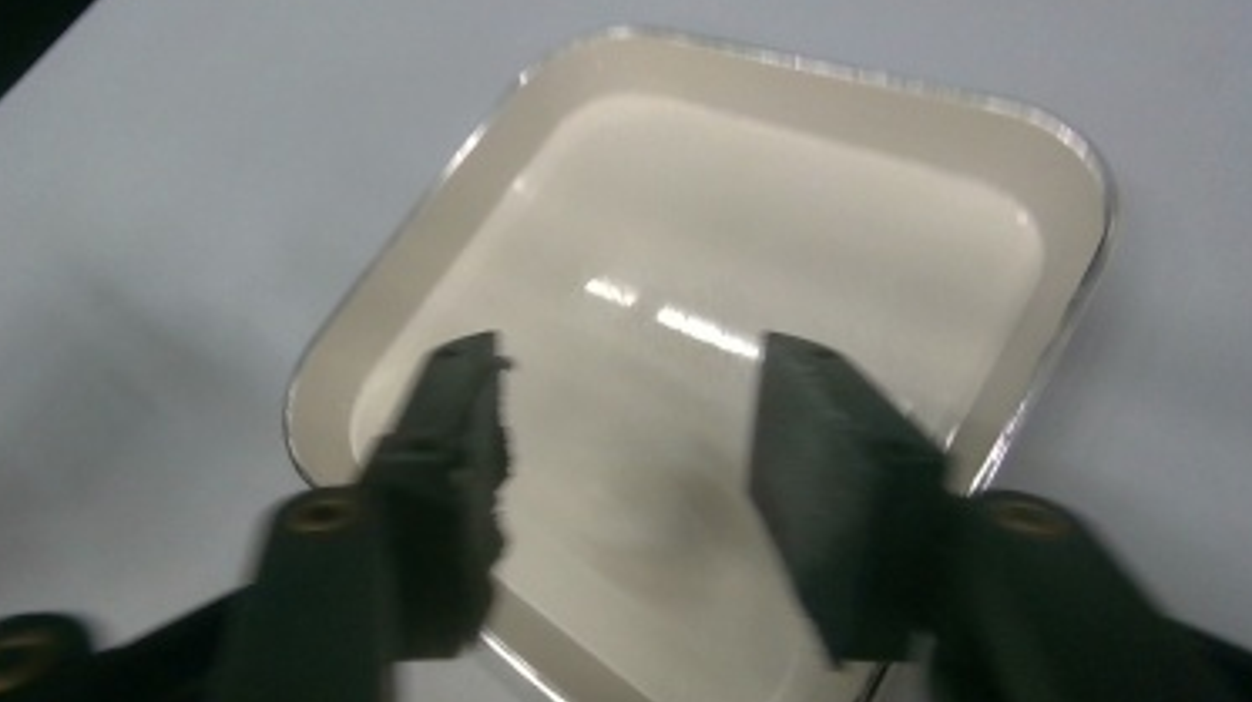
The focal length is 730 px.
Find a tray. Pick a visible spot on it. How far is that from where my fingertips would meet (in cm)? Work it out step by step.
Where the fingertips would meet: pixel (613, 398), depth ≈ 11.2 cm
Tray: pixel (854, 206), depth ≈ 17.4 cm
Forward = object depth - fingertip depth = 17.4 - 11.2 = 6.2 cm
Right of the fingertips ≈ 6.3 cm
Down from the fingertips ≈ -4.2 cm
Total distance = sqrt(forward^2 + right^2 + down^2) = sqrt(6.2^2 + 6.3^2 + (-4.2)^2) = 9.8 cm
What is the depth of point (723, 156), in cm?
19.5
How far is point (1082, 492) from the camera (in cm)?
13.4
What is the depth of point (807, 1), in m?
0.21
